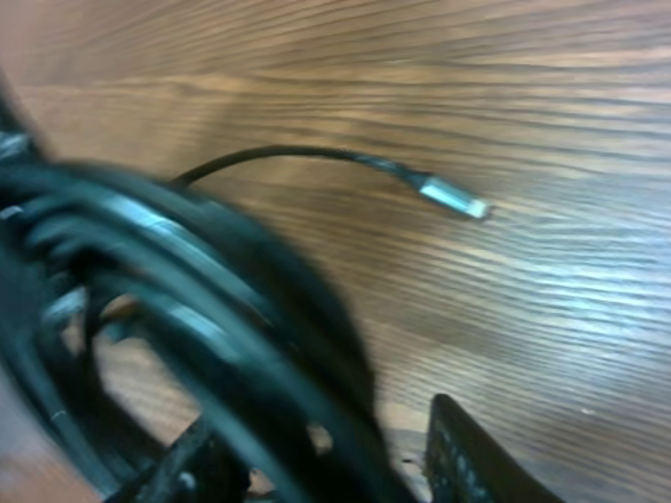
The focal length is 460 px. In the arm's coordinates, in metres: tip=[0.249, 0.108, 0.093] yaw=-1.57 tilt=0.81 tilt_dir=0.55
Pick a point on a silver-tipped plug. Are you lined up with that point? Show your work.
Silver-tipped plug: at (436, 189)
Going straight down, the gripper lands at: (346, 415)
Offset right in the picture: about -0.011 m, ignoring height (the point only appears right of the landing spot because of the viewpoint)
Offset up in the picture: about 0.088 m
Picture right, in the arm's axes = (cos(yaw), sin(yaw)) = (cos(-1.57), sin(-1.57)) = (0.001, -1.000)
Picture up, in the arm's axes = (-sin(yaw), cos(yaw)) = (1.000, 0.001)
Move = offset right * picture right + offset up * picture up = -0.011 * (0.001, -1.000) + 0.088 * (1.000, 0.001) = (0.088, 0.011) m
Target = tip + move = (0.249, 0.108) + (0.088, 0.011) = (0.337, 0.119) m
Length of the move = sqrt(0.088^2 + 0.011^2) = 0.089 m
Lined up (within 0.02 m)? 0.089 >= 0.02, so no
